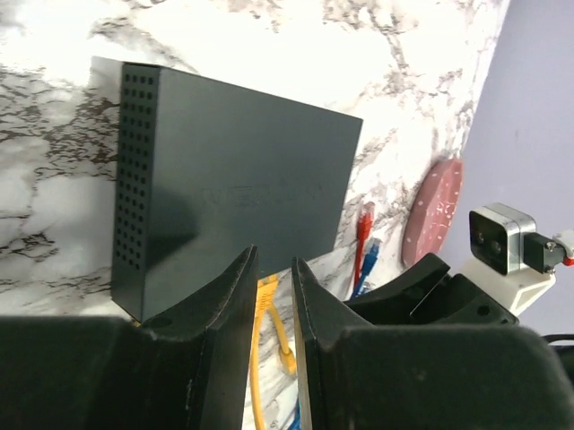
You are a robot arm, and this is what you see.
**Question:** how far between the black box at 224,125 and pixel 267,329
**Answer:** Roughly 182 millimeters.

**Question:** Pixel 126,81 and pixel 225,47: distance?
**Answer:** Roughly 55 millimeters.

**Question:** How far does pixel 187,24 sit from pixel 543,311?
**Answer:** Roughly 743 millimeters.

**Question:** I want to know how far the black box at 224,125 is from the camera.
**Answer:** Roughly 145 millimeters.

